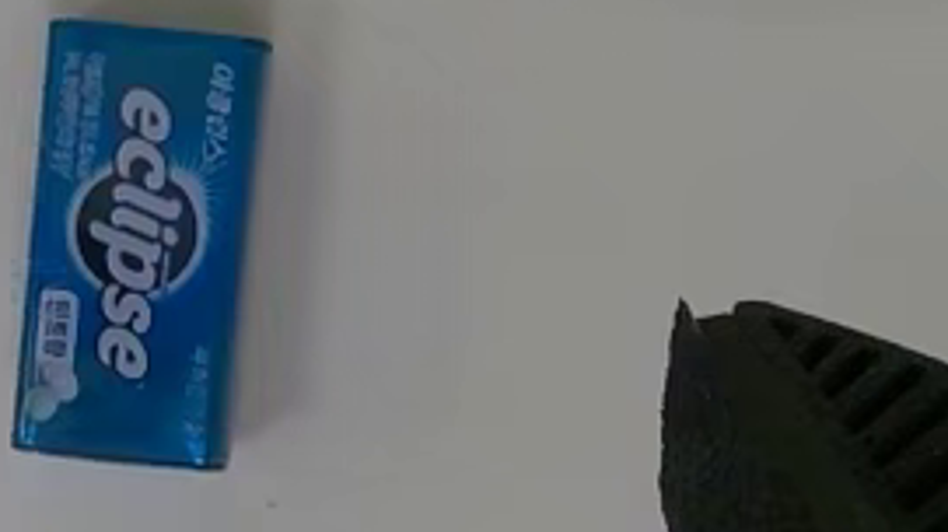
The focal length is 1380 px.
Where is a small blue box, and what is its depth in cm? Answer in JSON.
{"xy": [145, 110], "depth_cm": 23.8}
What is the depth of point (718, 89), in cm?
25.8
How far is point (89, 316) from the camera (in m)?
0.240
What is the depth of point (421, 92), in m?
0.258
